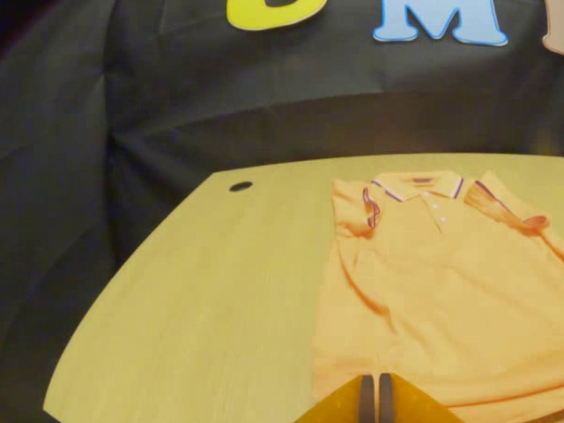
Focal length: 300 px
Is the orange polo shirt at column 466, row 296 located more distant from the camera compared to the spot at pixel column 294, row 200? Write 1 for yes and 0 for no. 0
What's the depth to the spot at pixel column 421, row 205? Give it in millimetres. ~459mm
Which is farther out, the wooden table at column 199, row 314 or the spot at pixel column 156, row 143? the spot at pixel column 156, row 143
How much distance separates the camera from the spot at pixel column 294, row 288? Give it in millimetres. ~357mm
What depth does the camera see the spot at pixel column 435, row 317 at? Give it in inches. ~9.8in
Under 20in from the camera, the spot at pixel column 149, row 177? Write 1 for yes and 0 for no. 0
